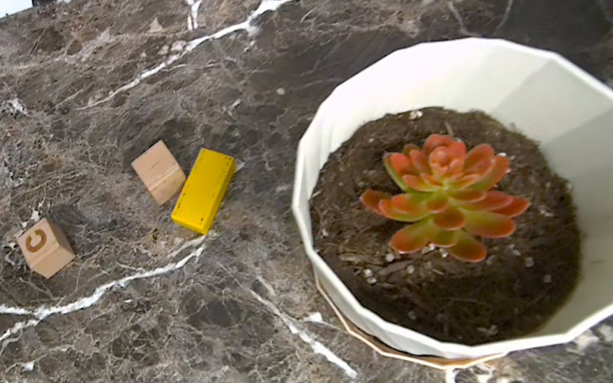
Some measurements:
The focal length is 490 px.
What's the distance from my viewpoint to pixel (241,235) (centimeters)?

36.5

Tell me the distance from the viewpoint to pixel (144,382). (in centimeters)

32.4

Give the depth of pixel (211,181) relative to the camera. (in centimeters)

36.8

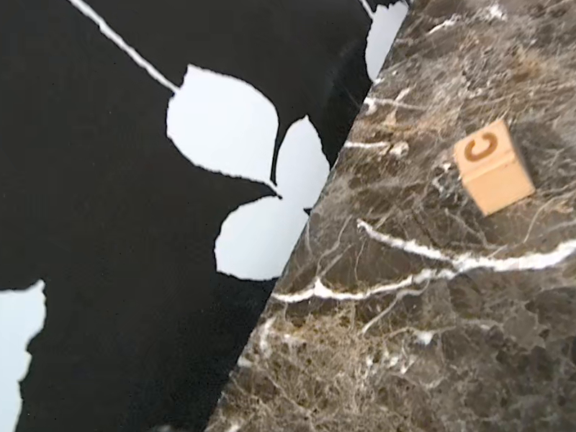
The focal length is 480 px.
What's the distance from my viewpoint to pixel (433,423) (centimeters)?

20.6

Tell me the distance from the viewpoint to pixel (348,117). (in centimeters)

45.1

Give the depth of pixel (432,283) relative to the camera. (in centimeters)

24.4

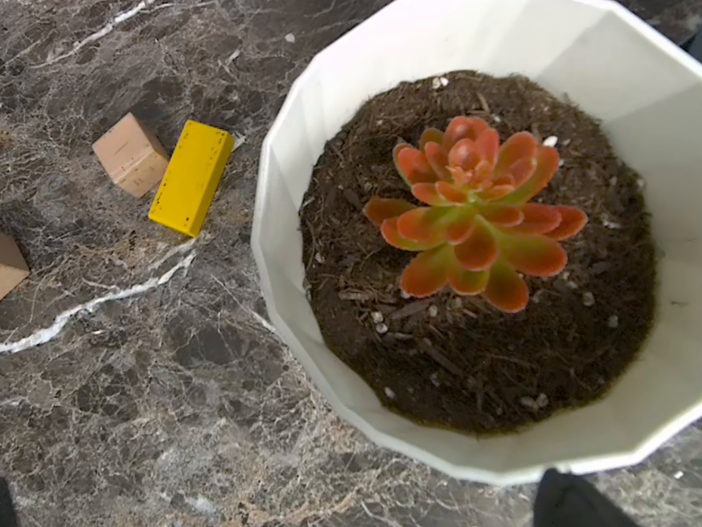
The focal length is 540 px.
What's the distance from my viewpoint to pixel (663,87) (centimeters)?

16.9

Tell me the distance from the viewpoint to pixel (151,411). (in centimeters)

28.9

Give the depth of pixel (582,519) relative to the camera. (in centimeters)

9.5

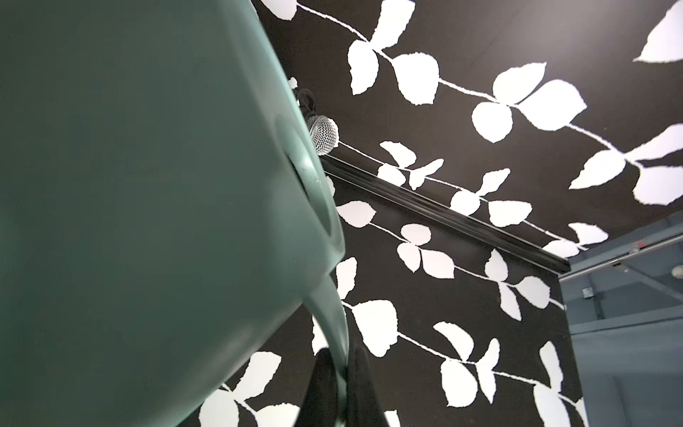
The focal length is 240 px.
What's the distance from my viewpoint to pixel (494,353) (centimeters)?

51.6

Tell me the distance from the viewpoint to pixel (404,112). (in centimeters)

50.8

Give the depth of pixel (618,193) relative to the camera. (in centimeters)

48.1

